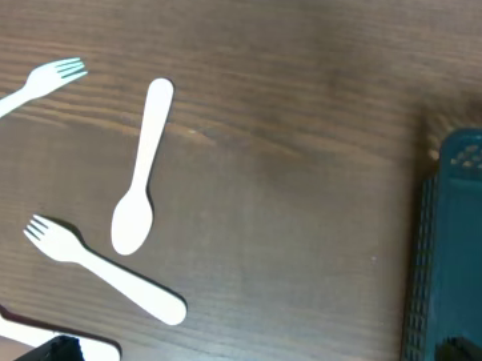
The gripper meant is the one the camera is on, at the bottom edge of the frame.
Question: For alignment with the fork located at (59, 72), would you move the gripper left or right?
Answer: left

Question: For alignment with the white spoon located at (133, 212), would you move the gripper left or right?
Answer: left

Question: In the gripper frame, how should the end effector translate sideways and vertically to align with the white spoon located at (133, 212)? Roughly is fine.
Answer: left 10 centimeters, down 10 centimeters

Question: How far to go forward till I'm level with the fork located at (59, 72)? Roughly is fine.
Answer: 34 centimeters

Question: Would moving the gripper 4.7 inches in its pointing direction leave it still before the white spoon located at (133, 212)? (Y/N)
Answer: Y

